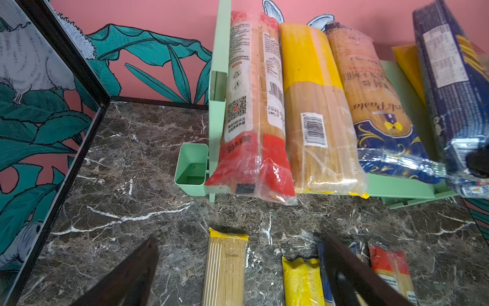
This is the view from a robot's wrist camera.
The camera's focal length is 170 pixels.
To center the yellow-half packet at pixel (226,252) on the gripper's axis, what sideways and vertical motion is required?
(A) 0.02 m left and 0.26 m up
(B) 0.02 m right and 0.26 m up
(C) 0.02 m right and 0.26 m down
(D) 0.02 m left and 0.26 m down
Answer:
D
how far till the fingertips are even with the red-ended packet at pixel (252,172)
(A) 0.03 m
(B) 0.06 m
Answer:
B
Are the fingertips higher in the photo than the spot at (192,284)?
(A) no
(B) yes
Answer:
B
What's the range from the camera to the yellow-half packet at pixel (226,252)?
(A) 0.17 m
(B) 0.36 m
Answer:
B
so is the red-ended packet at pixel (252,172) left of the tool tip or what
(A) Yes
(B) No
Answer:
B
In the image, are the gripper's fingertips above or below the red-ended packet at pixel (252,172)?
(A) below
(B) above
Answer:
A
